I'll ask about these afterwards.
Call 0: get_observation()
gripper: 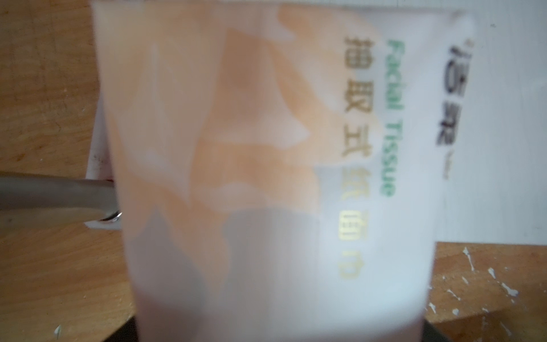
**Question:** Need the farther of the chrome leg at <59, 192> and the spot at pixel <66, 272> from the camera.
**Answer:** The spot at pixel <66, 272>.

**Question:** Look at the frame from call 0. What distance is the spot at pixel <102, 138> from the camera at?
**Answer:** 143 millimetres.

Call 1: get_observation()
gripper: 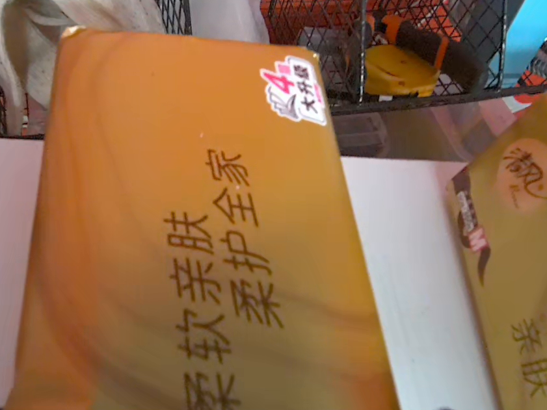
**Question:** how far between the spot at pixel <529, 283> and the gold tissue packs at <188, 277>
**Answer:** 133 millimetres.

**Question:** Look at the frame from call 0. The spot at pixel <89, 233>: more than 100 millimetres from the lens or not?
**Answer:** Yes.

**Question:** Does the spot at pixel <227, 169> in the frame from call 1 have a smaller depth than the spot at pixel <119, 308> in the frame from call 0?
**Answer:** Yes.

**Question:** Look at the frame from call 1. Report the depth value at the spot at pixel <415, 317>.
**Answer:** 185 millimetres.

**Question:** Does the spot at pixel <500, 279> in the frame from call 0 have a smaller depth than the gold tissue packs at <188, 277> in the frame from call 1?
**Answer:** No.

